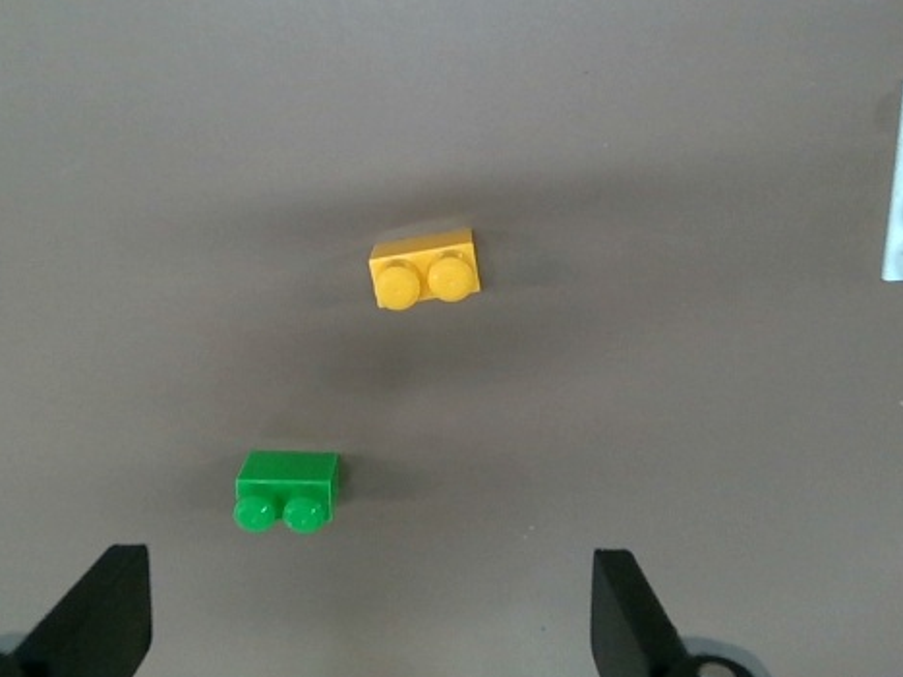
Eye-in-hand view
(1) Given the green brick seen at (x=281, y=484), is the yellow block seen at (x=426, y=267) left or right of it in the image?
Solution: right
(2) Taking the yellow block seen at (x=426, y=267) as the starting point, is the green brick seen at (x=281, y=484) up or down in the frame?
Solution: down
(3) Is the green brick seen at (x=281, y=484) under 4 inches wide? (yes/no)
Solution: yes
